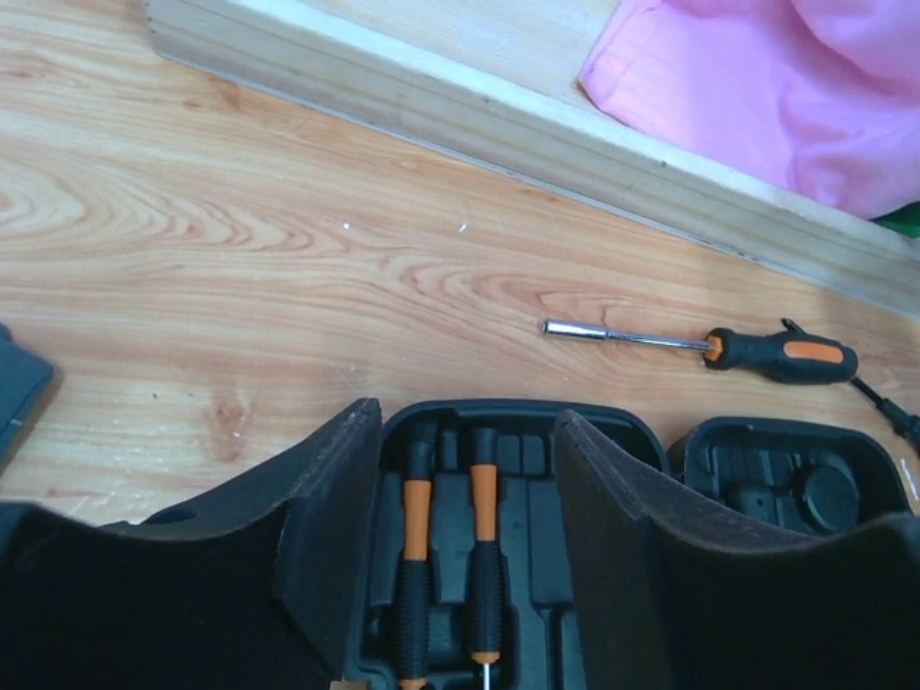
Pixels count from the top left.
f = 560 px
Pick the item nearer the photo's left edge: the orange-and-black-handled screwdriver at [413, 588] or the small screwdriver at [787, 358]? the orange-and-black-handled screwdriver
To set a cup down right next to the small screwdriver at [787, 358], which side of the image should it go on, right or left? right
